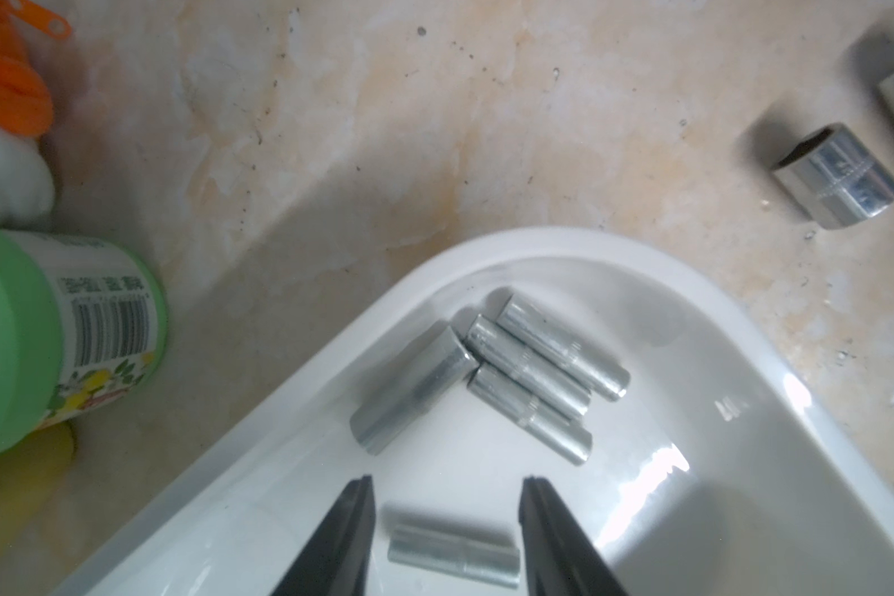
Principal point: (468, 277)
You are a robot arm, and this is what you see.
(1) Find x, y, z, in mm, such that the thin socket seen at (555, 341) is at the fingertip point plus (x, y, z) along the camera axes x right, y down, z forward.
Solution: (34, -31, 36)
